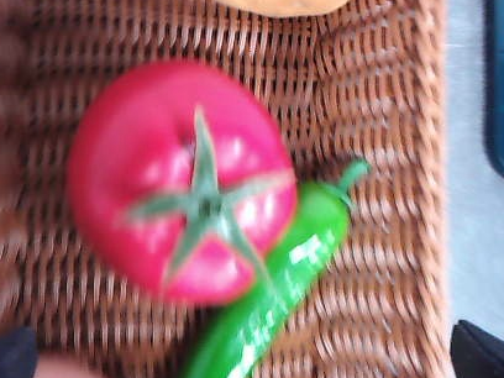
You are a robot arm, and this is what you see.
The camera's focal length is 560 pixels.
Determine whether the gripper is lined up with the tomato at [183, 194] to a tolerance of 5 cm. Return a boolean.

true

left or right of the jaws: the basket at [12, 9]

left

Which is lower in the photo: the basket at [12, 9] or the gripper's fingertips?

the gripper's fingertips

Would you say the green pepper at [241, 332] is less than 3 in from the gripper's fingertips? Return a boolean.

false

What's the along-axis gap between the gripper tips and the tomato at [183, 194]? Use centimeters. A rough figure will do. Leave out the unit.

6

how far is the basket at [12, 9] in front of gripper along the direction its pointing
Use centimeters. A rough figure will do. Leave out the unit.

13

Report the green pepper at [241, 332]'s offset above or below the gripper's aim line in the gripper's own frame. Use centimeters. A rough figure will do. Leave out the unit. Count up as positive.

-6

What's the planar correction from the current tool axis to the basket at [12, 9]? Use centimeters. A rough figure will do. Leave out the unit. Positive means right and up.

(-9, 7)

